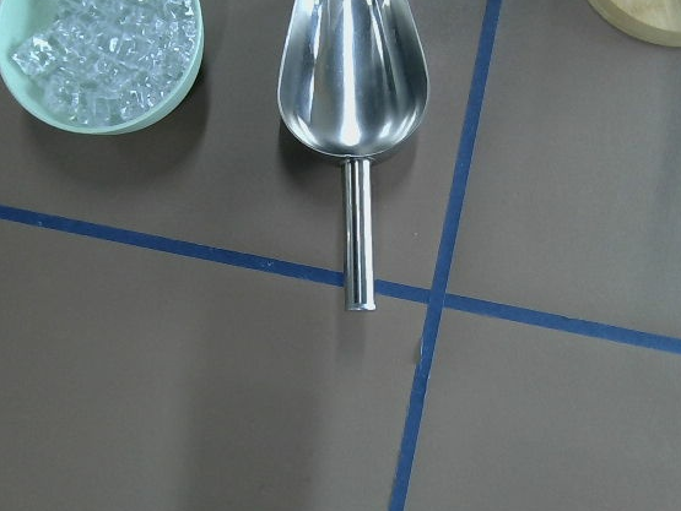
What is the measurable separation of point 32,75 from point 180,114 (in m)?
0.097

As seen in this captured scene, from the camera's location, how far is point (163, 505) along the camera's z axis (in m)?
0.390

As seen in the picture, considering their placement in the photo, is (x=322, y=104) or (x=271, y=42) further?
(x=271, y=42)

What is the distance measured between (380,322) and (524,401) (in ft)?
0.359

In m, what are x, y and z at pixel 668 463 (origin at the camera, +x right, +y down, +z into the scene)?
(0.217, 0.138, 0.379)

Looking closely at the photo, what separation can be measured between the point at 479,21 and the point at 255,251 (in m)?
0.228

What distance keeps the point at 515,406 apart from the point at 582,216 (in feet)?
0.451

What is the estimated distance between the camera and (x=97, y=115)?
36.1 centimetres

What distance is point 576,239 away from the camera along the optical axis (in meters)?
0.390

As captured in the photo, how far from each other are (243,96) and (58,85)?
12.2 centimetres

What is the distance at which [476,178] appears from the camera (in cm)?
39.6

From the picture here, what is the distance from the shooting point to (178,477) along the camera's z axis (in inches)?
15.39

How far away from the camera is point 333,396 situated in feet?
1.281

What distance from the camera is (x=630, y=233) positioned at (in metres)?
0.389

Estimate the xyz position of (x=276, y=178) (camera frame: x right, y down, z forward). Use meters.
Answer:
(-0.045, -0.055, 0.401)

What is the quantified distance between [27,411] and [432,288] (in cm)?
29.7

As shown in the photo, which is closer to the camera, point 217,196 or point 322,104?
point 322,104

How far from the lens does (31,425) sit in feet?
1.303

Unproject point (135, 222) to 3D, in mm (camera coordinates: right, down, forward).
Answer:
(-146, -24, 403)

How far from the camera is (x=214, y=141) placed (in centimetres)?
40.5

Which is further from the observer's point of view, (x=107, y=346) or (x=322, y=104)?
(x=107, y=346)
